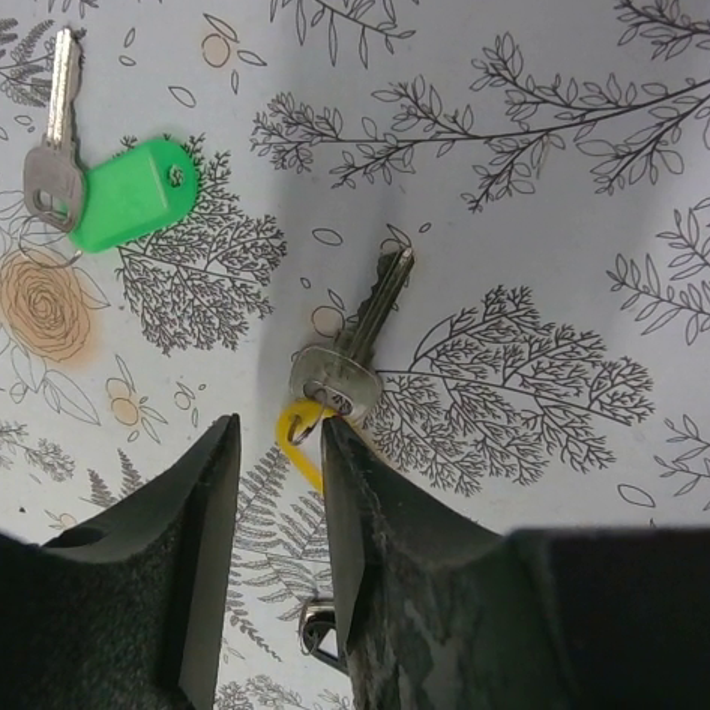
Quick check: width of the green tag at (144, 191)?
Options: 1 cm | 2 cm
2 cm
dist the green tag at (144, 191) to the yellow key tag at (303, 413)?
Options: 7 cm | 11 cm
7 cm
